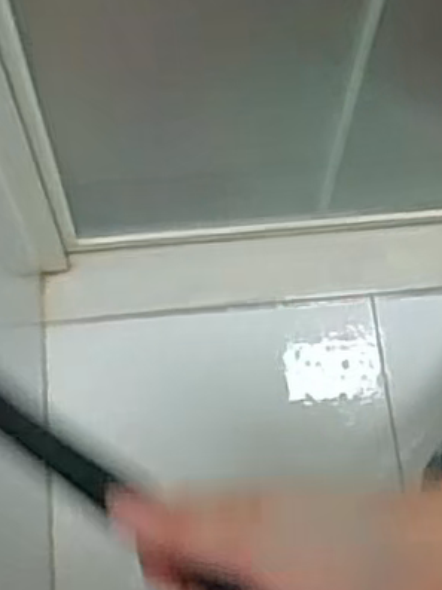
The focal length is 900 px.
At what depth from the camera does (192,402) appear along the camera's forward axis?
105.1cm

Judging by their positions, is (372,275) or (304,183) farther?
(304,183)

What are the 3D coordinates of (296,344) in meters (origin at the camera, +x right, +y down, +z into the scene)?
(0.084, 0.055, 1.001)

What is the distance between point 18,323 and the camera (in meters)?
1.014

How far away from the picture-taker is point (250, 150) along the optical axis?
3.834ft

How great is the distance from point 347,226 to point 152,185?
27.2 cm

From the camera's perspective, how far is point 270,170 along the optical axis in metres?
1.197

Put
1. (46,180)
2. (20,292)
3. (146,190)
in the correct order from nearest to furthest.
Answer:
(46,180) < (20,292) < (146,190)

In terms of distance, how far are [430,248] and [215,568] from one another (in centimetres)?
83.4

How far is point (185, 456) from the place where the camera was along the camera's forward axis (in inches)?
41.02

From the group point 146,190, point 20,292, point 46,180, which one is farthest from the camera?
point 146,190

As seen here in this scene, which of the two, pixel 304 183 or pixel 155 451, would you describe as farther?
pixel 304 183

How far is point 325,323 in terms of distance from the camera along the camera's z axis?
1.031m

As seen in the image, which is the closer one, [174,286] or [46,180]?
[46,180]

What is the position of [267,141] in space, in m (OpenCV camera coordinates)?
(0.058, -0.191, 1.162)

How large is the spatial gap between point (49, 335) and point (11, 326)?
0.149 ft

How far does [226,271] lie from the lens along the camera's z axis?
1.054 m

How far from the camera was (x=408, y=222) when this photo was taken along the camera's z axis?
1074mm

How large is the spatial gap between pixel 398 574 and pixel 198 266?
78.4 centimetres

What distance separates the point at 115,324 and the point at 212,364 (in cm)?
12.1

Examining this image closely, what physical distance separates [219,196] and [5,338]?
1.187ft

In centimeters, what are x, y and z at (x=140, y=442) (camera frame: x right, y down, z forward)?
(-9.4, 17.3, 104.2)

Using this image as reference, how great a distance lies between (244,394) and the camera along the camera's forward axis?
1053 millimetres
